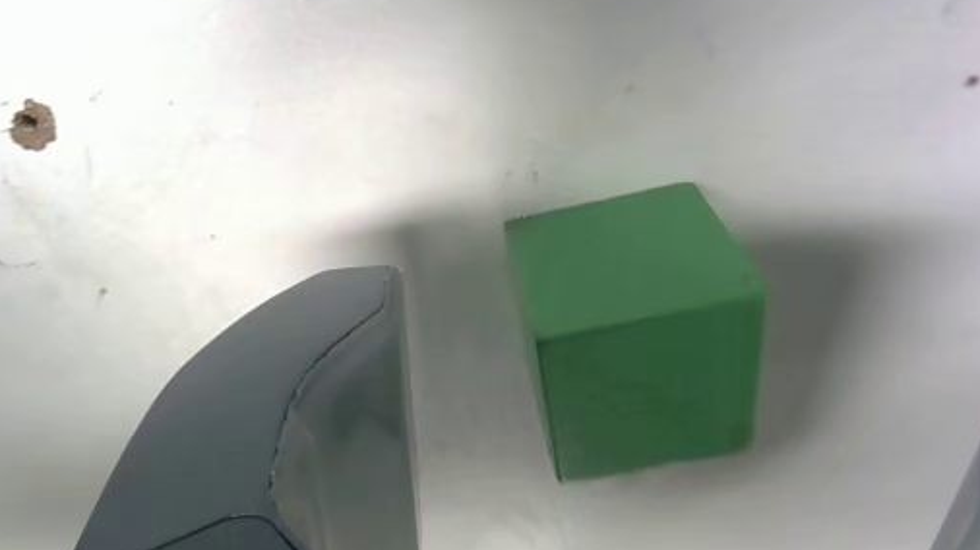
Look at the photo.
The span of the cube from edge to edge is 4.0 cm.
